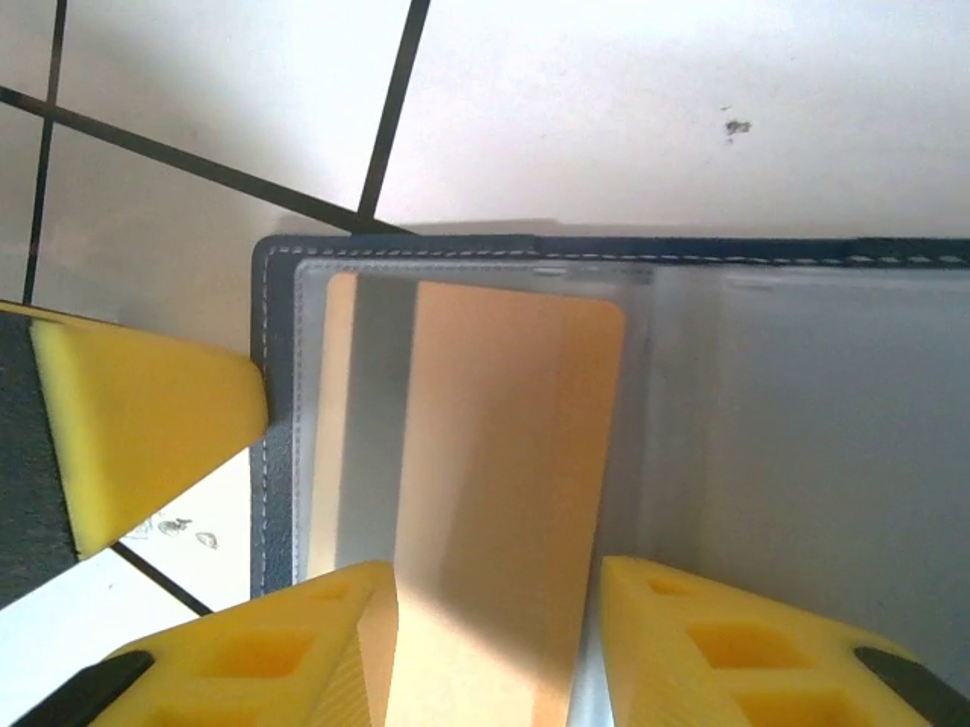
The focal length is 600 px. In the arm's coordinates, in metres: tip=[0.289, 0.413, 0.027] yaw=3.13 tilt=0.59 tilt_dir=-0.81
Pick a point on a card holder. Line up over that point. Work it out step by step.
Card holder: at (788, 439)
Spot straight below the gripper: (510, 578)
Error right in the picture: about 0.041 m
Error up in the picture: about 0.023 m
Picture right, in the arm's axes = (cos(yaw), sin(yaw)) = (cos(3.13), sin(3.13)) = (-1.000, 0.012)
Picture up, in the arm's axes = (-sin(yaw), cos(yaw)) = (-0.012, -1.000)
Move = error right * picture right + error up * picture up = 0.041 * (-1.000, 0.012) + 0.023 * (-0.012, -1.000) = (-0.041, -0.023) m
Target = tip + move = (0.289, 0.413) + (-0.041, -0.023) = (0.248, 0.390) m
Length of the move = sqrt((-0.041)^2 + (-0.023)^2) = 0.047 m
Already lined up (within 0.02 m)? 0.047 >= 0.02, so no
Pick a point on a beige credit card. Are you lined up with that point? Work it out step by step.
Beige credit card: at (508, 471)
Spot straight below the gripper: (510, 578)
Error right in the picture: about 0.000 m
Error up in the picture: about 0.018 m
Picture right, in the arm's axes = (cos(yaw), sin(yaw)) = (cos(3.13), sin(3.13)) = (-1.000, 0.012)
Picture up, in the arm's axes = (-sin(yaw), cos(yaw)) = (-0.012, -1.000)
Move = error right * picture right + error up * picture up = 0.000 * (-1.000, 0.012) + 0.018 * (-0.012, -1.000) = (0.000, -0.018) m
Target = tip + move = (0.289, 0.413) + (0.000, -0.018) = (0.289, 0.395) m
Length of the move = sqrt(0.000^2 + (-0.018)^2) = 0.018 m
Lined up (within 0.02 m)? 0.018 < 0.02, so yes
